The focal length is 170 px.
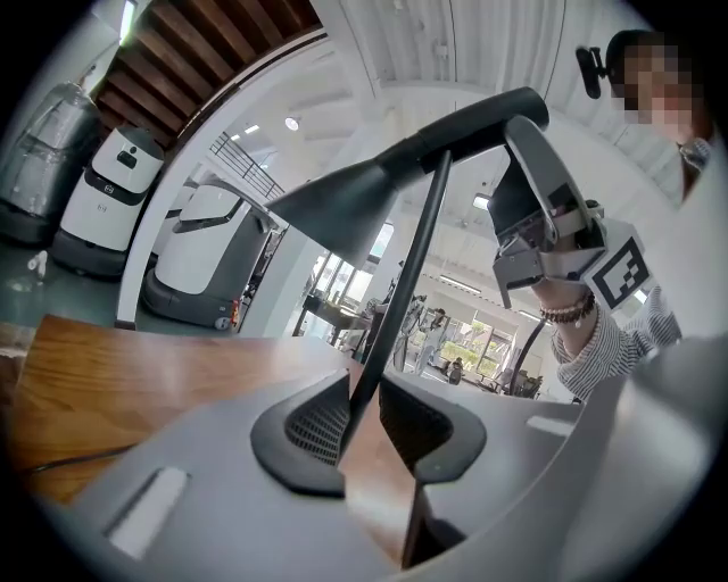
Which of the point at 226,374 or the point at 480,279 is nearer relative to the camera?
the point at 226,374

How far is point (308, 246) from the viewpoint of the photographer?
3.900 feet

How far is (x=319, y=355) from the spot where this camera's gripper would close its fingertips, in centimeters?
69.8

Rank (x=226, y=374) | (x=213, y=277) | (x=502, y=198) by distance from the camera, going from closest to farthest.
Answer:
1. (x=502, y=198)
2. (x=226, y=374)
3. (x=213, y=277)

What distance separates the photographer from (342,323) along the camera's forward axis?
1603mm

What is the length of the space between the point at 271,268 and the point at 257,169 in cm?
723.7

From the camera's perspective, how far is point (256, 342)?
0.538m

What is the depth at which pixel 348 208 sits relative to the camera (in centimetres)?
12.5

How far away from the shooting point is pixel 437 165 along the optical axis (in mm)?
118

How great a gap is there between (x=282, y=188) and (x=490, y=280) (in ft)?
26.788

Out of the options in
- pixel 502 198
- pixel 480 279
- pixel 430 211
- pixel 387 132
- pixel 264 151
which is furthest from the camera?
pixel 264 151

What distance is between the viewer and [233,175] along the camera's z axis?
440.9 centimetres

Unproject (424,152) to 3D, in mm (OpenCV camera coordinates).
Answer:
(51, -115, 118)

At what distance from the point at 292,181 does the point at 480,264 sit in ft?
23.508

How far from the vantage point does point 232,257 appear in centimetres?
110.6

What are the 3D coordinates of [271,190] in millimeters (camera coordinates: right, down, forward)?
(-3877, -4168, 6120)

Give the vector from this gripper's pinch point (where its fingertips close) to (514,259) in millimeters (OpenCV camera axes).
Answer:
(145, -84, 30)

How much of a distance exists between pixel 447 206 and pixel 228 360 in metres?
3.032

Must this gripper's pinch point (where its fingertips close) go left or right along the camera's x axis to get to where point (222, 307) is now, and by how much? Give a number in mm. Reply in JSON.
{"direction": "left", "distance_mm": 1129}

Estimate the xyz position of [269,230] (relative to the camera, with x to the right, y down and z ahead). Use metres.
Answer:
(-0.790, -0.496, 1.288)

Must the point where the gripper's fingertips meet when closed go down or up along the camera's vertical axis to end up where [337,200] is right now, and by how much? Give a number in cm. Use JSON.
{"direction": "up", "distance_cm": 12.1}

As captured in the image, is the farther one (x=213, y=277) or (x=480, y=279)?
(x=480, y=279)

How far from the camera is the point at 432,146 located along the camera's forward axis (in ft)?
0.377

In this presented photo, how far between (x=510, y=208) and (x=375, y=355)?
0.204 m

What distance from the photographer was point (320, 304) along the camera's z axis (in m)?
1.692

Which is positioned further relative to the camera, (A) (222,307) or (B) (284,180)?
(B) (284,180)

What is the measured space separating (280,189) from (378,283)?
5673 mm
